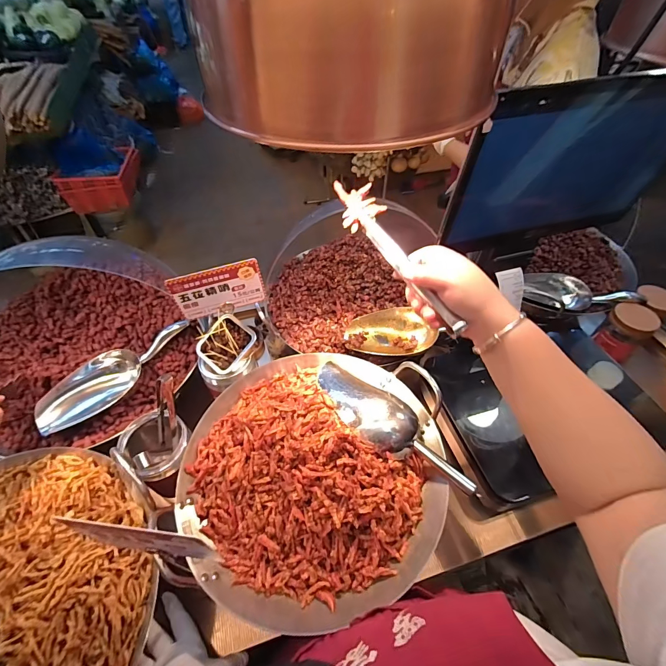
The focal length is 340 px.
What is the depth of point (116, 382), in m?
0.588
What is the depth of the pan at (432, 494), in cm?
50.0
